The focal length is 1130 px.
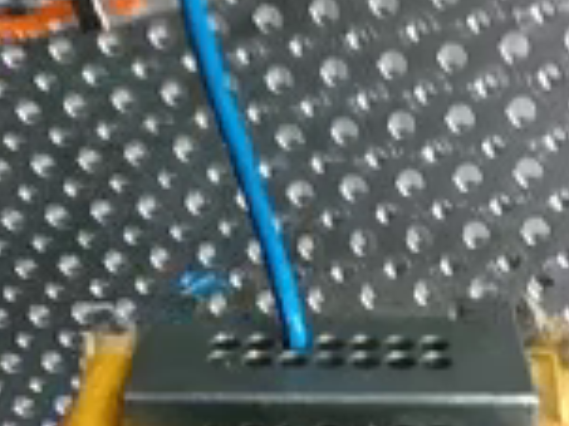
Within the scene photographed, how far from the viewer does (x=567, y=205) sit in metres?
0.367

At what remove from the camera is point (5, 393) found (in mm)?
472

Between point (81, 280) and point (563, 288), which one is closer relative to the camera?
point (563, 288)

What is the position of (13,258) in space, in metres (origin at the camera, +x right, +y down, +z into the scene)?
(-0.107, 0.018, 0.449)

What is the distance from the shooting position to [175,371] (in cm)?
12.0

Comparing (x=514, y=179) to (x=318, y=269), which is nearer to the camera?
(x=514, y=179)

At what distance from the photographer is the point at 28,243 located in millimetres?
444

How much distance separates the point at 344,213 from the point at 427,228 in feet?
0.098

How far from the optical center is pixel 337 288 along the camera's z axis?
1.327 ft

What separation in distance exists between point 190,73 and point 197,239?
61 mm

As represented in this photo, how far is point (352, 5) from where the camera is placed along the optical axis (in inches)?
14.64

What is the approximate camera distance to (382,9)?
1.210 ft

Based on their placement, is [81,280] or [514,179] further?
[81,280]

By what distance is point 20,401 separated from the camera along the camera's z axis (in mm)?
472

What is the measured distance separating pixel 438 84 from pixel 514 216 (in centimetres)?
5.0

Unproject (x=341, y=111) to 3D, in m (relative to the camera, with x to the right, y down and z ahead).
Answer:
(0.019, -0.034, 0.384)

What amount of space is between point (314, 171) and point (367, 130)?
0.081 ft

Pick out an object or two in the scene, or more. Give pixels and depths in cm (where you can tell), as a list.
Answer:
- blue cable (224, 107)
- metal connector (333, 397): 11.5 cm
